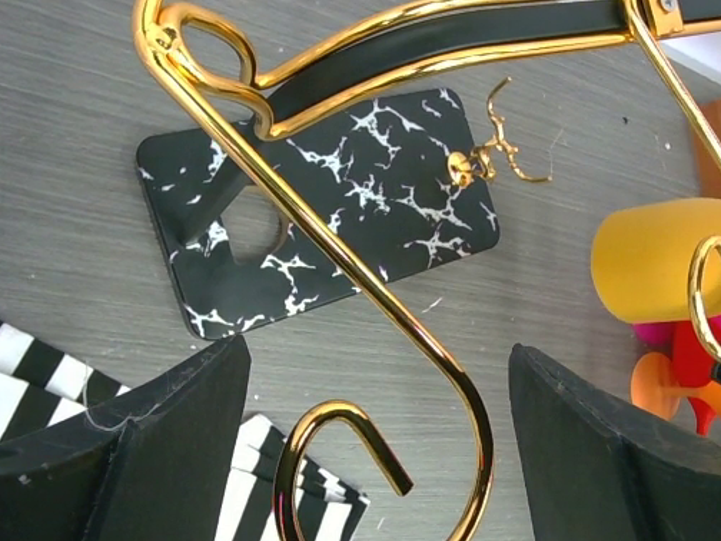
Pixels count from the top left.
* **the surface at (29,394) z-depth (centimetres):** 32.9
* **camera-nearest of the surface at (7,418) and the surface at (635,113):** surface at (7,418)
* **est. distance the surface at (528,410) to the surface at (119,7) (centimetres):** 38.9
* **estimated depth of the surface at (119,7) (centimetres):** 38.6
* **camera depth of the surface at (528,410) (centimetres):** 12.6
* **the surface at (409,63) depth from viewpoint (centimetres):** 15.3
